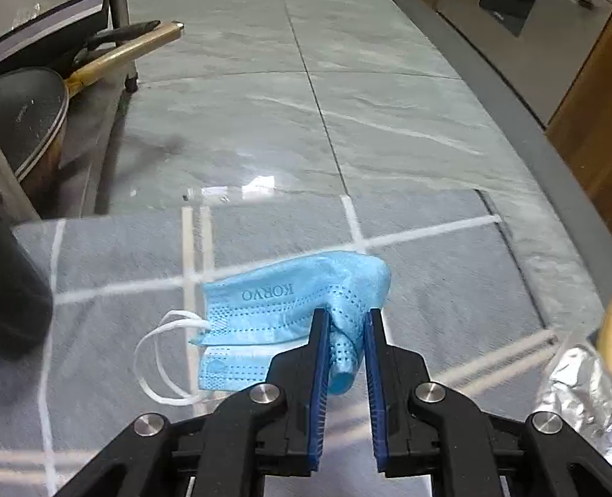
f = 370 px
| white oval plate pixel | not in this picture |
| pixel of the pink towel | not in frame |
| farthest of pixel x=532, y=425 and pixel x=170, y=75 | pixel x=170, y=75 |
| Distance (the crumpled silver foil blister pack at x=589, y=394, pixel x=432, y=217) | 200 millimeters |
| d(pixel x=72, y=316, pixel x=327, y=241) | 201 millimeters |
